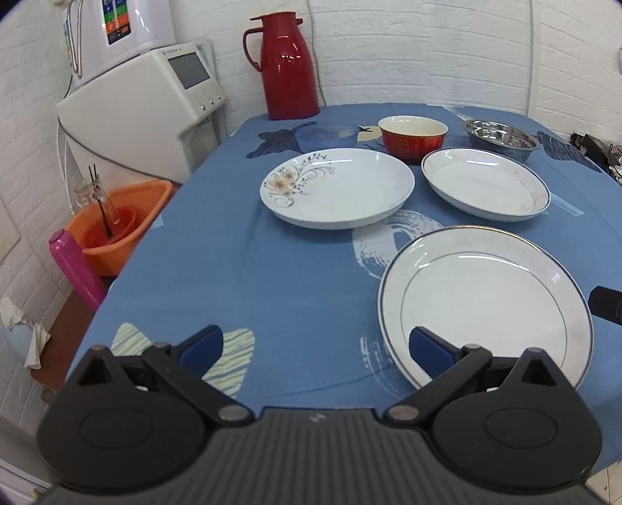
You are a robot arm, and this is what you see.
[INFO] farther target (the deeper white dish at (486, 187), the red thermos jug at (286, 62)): the red thermos jug
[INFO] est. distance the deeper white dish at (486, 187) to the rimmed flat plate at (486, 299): 0.203 metres
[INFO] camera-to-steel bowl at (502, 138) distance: 0.424 metres
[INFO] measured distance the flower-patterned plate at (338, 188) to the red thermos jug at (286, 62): 0.464 metres
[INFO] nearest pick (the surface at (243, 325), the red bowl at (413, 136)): the surface at (243, 325)
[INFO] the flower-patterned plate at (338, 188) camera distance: 0.364 metres
